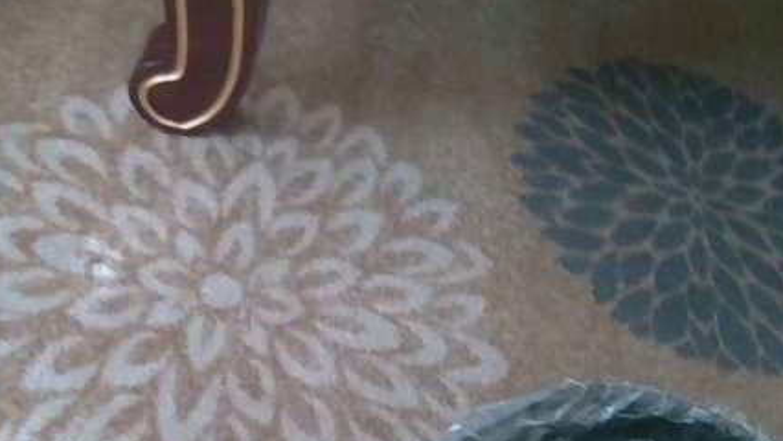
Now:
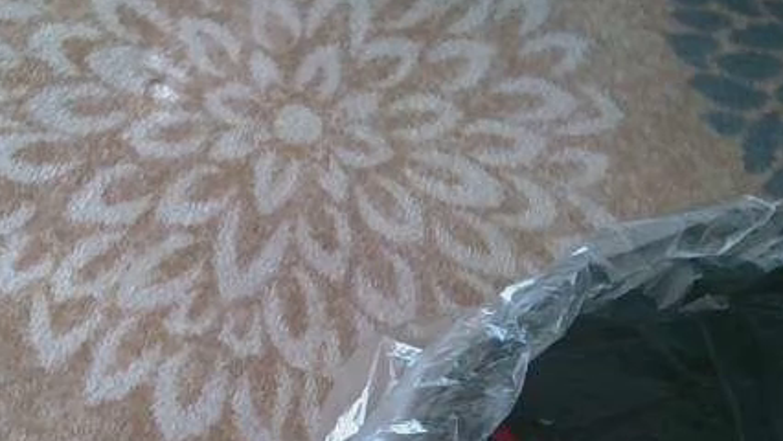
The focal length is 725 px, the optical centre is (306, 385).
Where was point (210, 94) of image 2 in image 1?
[143, 270]
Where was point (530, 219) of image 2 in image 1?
[425, 357]
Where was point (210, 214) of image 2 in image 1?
[150, 374]
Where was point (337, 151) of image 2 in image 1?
[256, 311]
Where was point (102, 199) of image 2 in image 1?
[53, 368]
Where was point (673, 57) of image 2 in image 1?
[527, 213]
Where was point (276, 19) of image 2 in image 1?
[196, 202]
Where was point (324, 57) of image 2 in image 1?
[239, 232]
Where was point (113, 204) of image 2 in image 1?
[63, 372]
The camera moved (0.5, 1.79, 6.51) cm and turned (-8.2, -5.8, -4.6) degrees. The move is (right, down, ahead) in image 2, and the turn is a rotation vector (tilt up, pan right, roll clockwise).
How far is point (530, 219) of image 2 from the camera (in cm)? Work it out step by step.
In image 1: (425, 357)
Lens distortion: small
With the camera's turn undone = (425, 357) rotated by (8.2, 5.8, 4.6) degrees = (511, 263)
Shift in y = 263 − 219 = 44 px
Pixels from centre = 263 − 385 = -122 px
Depth = (focal length × move down − pixels from centre × move ahead) / shift = (725 × 1.79 − (-122) × 6.51) / 44 = (1297.75 − (-794.22)) / 44 = 2091.97 / 44 = 47.5 cm
